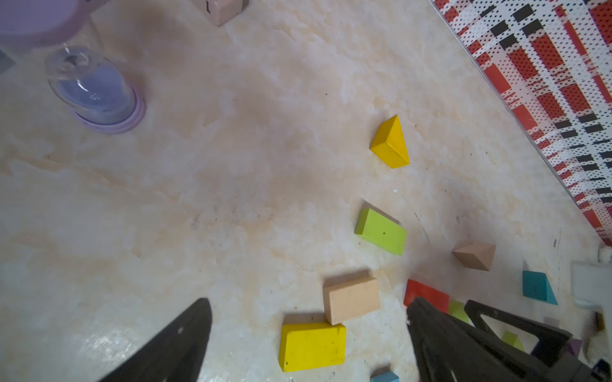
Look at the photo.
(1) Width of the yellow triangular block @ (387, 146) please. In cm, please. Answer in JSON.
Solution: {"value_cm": 3.8}
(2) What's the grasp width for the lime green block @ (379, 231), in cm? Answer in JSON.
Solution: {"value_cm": 3.2}
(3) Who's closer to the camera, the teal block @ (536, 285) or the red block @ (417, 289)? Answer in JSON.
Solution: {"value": "red block"}
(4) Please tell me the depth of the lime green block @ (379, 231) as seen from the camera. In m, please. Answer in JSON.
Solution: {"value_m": 0.237}
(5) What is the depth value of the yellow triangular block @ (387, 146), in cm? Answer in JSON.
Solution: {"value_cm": 24.5}
